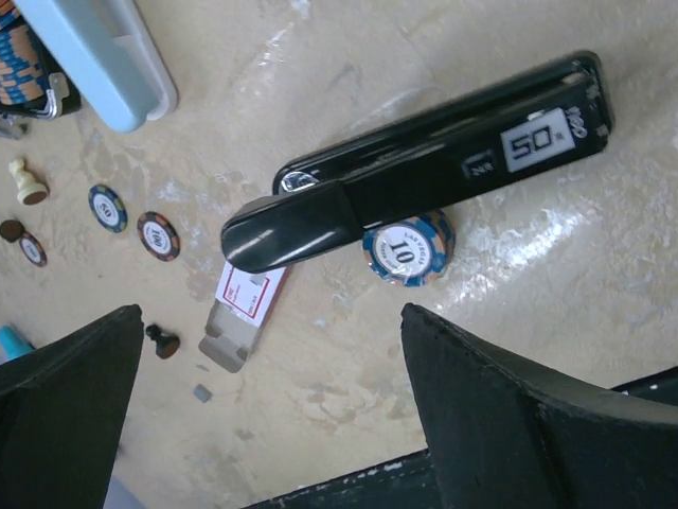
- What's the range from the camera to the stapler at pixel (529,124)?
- Approximately 14.3 centimeters
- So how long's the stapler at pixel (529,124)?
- Approximately 14.2 centimeters
